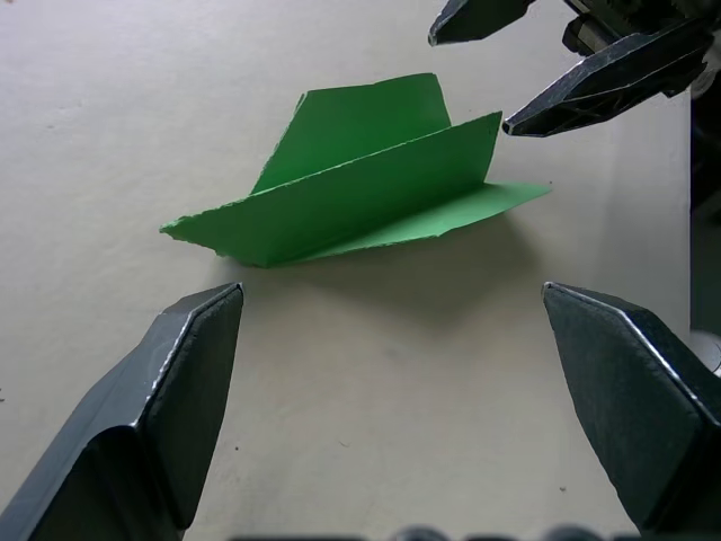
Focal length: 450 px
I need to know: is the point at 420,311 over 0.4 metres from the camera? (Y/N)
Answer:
N
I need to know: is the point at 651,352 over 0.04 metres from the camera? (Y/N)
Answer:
Y
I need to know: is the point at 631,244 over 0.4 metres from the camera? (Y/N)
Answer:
N
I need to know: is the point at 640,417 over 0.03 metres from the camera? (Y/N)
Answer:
Y
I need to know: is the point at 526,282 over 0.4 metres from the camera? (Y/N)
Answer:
N
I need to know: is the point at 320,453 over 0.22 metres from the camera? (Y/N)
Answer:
N
